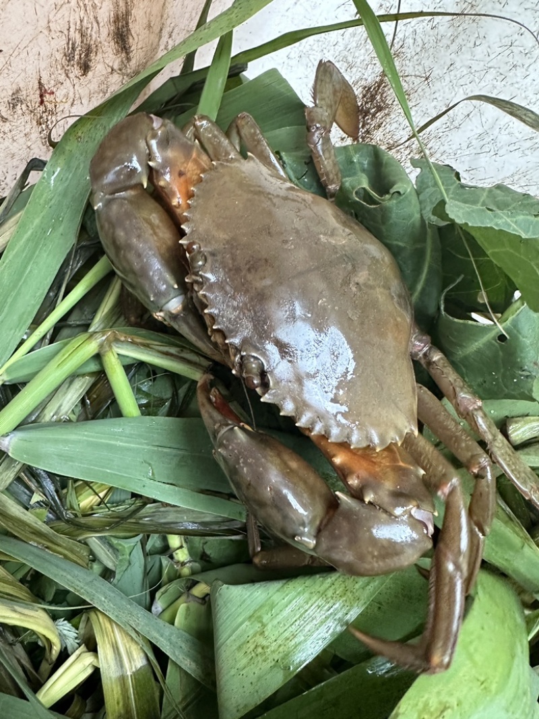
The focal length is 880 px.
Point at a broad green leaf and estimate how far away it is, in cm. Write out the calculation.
Pixel: (392, 219)
Edge pixels: (354, 145), (437, 310)
Size in the image = sqrt((437 - 354)^2 + (310 - 145)^2) = 185 px
True size: about 8.5 cm
Distance = focal length * true size / size in the image = 880 * 8.5 / 185 = 40.4 cm
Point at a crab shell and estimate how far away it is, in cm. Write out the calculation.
Pixel: (304, 302)
Edge pixels: (210, 171), (399, 441)
Size in the image = sqrt((399 - 210)^2 + (441 - 171)^2) = 330 px
True size: about 14.0 cm
Distance = focal length * true size / size in the image = 880 * 14.0 / 330 = 37.3 cm
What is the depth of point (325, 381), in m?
0.371
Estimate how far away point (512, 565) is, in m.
0.392
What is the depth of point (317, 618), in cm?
38.8
